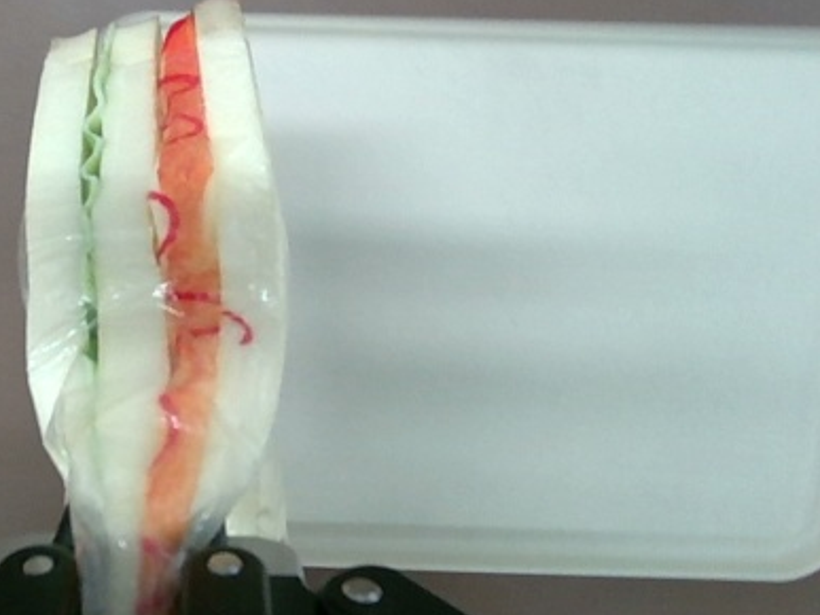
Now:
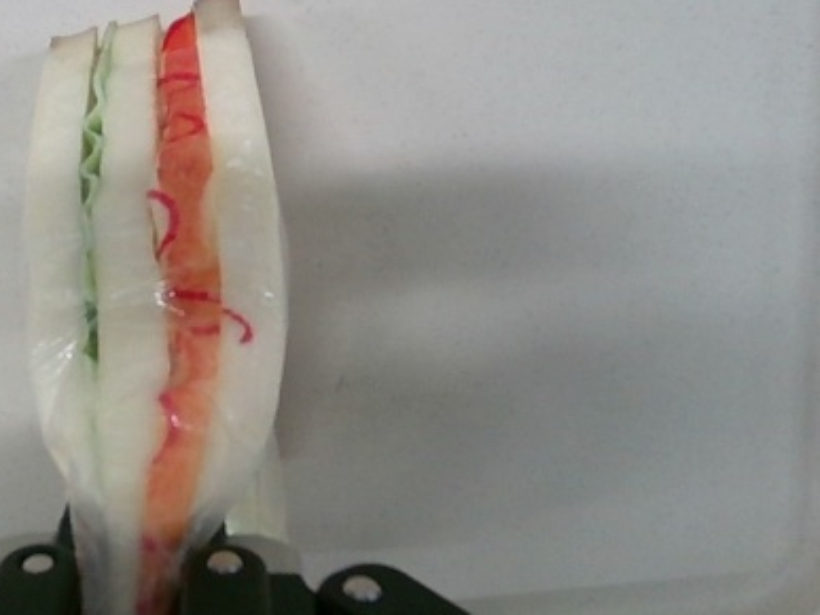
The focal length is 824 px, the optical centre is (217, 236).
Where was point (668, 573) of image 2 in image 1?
[731, 529]
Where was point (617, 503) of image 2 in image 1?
[706, 482]
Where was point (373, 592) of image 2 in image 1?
on the gripper
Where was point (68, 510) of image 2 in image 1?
on the gripper
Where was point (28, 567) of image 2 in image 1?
on the gripper
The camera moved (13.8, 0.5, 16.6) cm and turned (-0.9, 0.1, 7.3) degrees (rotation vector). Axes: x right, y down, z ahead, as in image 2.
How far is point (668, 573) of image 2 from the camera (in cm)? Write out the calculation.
Same point in image 1: (731, 529)
Lens distortion: small
With the camera's turn undone = (731, 529) rotated by (0.9, -0.1, -7.3) degrees = (759, 447)
Disparity in y = 447 - 573 = -126 px
Pixels from centre = 447 - 236 = 211 px
Depth = (focal length * move down - pixels from centre * move ahead) / disparity = (824 * 0.5 - 211 * 16.6) / (-126) = (412 - 3502.6) / (-126) = -3090.6 / (-126) = 24.5 cm
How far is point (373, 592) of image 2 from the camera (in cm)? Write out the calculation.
Same point in image 1: it moves with the camera, so can't triangulate
Depth by eye: about 10.8 cm
